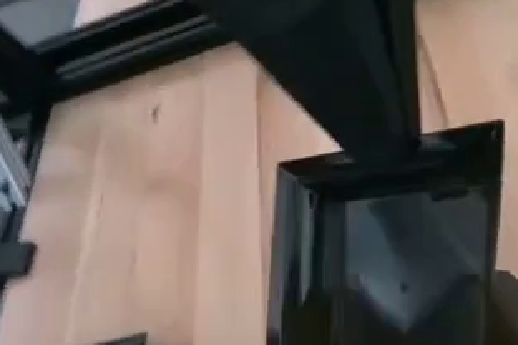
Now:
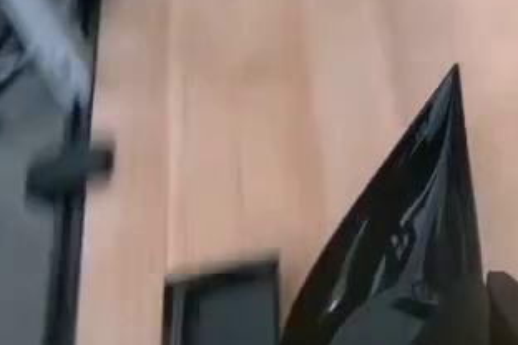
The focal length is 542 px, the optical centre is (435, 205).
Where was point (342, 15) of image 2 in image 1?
[230, 146]
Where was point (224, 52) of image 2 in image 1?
[137, 172]
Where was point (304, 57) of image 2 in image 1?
[197, 178]
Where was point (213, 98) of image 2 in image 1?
[122, 209]
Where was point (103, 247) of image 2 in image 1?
[13, 331]
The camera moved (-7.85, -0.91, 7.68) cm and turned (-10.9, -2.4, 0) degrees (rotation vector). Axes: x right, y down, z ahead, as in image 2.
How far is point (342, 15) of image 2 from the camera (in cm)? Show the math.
Match in image 1: (230, 146)
Lens distortion: small
Corrected for the turn = (230, 146) rotated by (10.9, 2.4, 0) degrees = (248, 40)
Parallax in x = 248 - 342 = -94 px
Pixels from centre = 248 - 435 = -187 px
Depth = (focal length * move right - pixels from centre * move ahead) / parallax = (542 * (-7.85) - (-187) * 7.68) / (-94) = (-4254.7 - (-1436.16)) / (-94) = -2818.54 / (-94) = 30.0 cm
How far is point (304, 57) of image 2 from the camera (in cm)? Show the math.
Match in image 1: (197, 178)
Lens distortion: small
Corrected for the turn = (197, 178) rotated by (10.9, 2.4, 0) degrees = (217, 74)
Parallax in x = 217 - 304 = -87 px
Pixels from centre = 217 - 435 = -218 px
Depth = (focal length * move right - pixels from centre * move ahead) / parallax = (542 * (-7.85) - (-218) * 7.68) / (-87) = (-4254.7 - (-1674.24)) / (-87) = -2580.46 / (-87) = 29.7 cm
